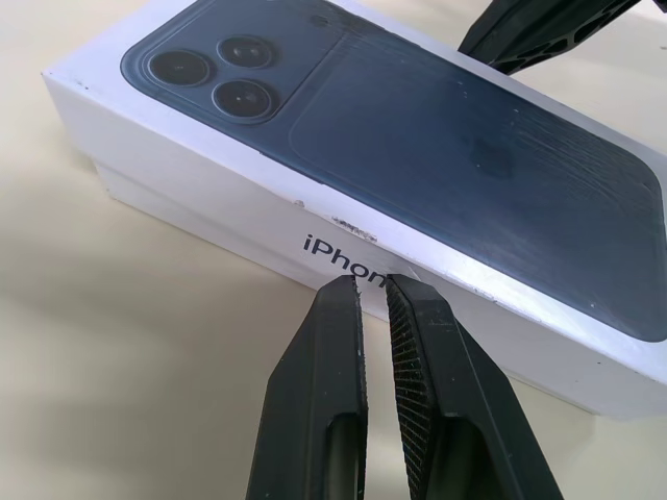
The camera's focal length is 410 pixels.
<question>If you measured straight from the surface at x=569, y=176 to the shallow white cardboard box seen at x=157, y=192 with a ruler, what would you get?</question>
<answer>approximately 11.8 cm</answer>
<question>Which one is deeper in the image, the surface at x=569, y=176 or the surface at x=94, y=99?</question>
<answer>the surface at x=569, y=176</answer>
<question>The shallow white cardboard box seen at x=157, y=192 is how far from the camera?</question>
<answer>approximately 11.0 cm</answer>
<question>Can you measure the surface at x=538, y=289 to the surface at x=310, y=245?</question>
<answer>approximately 5.5 cm</answer>
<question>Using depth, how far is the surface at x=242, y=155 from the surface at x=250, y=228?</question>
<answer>approximately 2.1 cm</answer>
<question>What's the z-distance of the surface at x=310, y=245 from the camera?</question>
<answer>approximately 10.2 cm</answer>
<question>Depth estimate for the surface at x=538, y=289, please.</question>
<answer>approximately 9.4 cm</answer>
